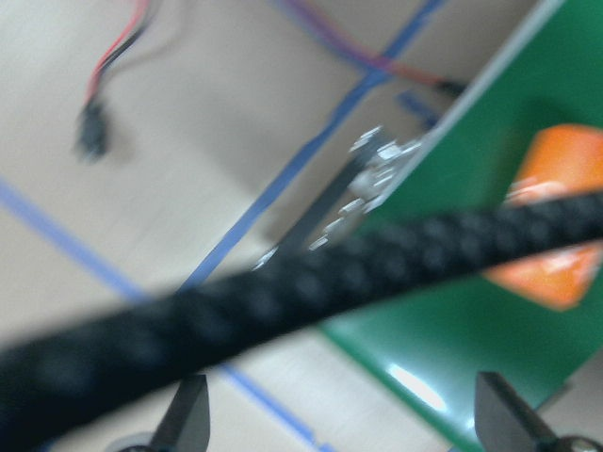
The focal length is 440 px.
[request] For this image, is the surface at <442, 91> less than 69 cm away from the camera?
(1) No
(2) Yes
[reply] 2
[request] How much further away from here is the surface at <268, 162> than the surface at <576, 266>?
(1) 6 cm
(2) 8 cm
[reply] 2
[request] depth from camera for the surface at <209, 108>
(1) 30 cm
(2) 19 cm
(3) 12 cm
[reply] 1
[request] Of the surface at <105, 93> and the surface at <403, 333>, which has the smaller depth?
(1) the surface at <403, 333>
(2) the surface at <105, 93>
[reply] 1
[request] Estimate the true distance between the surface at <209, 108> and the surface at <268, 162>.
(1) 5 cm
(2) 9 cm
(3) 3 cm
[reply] 1
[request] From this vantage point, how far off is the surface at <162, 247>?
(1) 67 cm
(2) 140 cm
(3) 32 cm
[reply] 3
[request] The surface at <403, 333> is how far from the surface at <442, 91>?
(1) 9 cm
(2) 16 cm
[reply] 2
